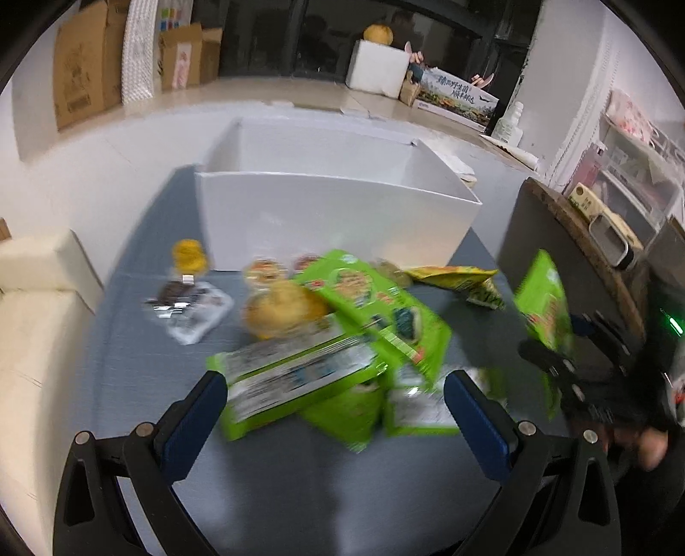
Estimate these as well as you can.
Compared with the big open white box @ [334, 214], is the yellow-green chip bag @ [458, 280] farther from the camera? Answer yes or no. Yes.
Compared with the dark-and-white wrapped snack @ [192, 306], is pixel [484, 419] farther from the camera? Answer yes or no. No.
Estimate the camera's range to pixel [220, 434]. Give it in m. Around 0.170 m.
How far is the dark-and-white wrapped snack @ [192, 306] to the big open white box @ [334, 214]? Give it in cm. Around 15.8 cm.
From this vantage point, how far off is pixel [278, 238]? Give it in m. Around 0.250 m.
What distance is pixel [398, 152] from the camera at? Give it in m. Around 0.376 m.
